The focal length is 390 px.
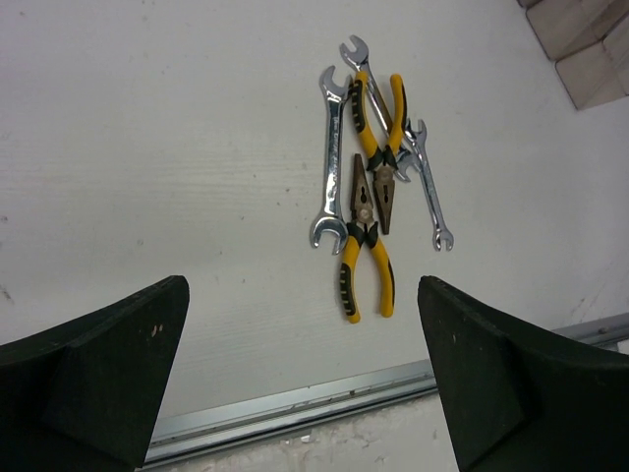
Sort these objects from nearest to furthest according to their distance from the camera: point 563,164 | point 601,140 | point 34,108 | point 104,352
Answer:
point 104,352 < point 34,108 < point 563,164 < point 601,140

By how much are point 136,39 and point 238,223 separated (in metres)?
0.170

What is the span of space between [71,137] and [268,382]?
0.259 m

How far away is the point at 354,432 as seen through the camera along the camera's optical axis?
1.232 feet

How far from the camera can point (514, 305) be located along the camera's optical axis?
46.9 cm

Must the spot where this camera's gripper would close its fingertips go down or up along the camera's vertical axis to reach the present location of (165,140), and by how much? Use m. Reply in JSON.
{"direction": "up", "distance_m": 0.100}

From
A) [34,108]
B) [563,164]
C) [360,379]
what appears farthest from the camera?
[563,164]

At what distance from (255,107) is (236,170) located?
61 millimetres

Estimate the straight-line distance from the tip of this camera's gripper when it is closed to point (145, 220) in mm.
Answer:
210

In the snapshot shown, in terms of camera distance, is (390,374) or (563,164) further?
(563,164)

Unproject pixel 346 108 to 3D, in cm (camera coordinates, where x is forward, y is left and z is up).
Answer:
(38.0, -2.9, 13.2)

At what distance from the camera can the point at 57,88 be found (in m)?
0.286

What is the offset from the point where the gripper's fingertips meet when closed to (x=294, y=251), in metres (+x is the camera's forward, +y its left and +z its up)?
(0.210, 0.015, 0.007)

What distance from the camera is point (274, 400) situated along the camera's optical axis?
35.1 centimetres

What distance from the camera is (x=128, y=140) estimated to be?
1.000 ft

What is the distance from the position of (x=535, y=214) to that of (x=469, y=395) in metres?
0.459

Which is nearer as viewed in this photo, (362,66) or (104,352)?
(104,352)

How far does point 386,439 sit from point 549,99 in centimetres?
46.8

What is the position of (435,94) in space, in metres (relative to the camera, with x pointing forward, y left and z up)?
(0.426, -0.133, 0.164)

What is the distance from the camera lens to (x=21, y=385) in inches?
2.62

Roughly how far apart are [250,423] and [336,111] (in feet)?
0.990

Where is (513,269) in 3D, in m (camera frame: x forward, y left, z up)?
(0.469, -0.242, -0.035)

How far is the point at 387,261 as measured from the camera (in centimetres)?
38.3

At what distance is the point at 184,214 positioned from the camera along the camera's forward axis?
0.321m

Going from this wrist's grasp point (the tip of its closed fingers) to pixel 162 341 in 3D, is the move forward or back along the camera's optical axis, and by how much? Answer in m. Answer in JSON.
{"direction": "back", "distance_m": 0.024}

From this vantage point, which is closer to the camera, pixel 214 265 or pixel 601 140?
pixel 214 265

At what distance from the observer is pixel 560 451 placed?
0.067 metres
